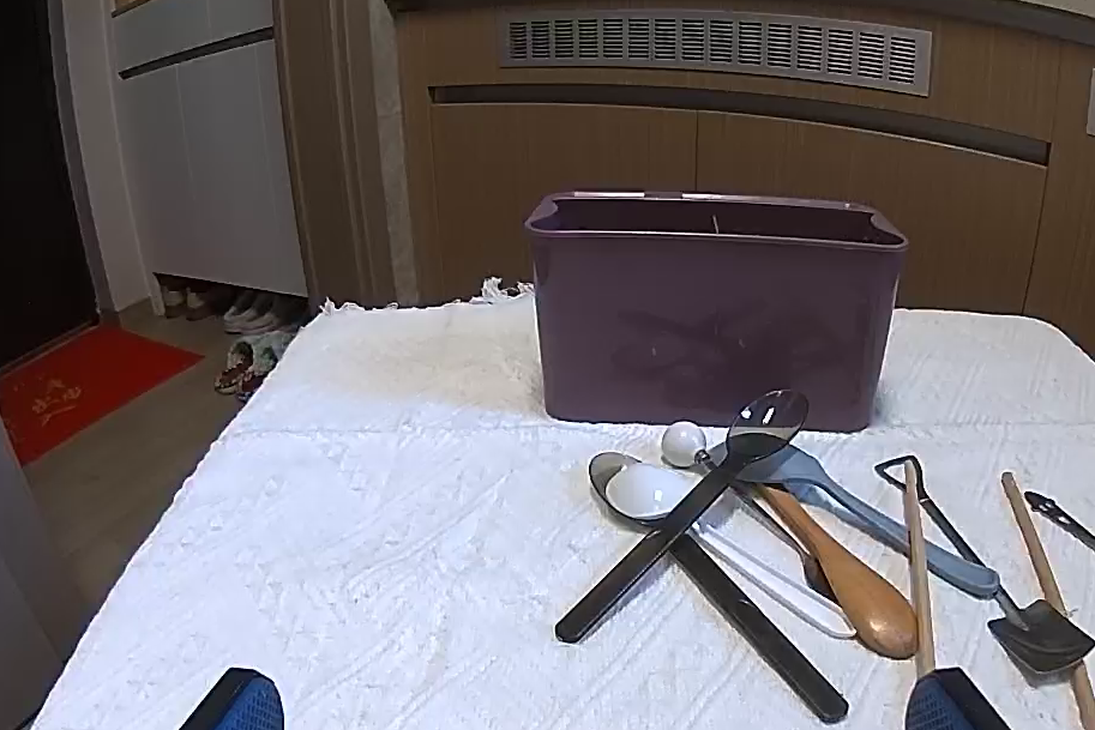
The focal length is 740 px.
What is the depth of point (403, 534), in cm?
31.9
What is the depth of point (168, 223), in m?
1.84
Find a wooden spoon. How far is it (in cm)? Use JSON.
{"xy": [882, 615], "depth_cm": 25.9}
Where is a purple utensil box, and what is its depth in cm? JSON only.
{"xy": [674, 306], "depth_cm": 35.6}
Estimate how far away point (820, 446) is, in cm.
37.1
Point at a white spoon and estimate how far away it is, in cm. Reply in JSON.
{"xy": [642, 490], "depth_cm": 32.8}
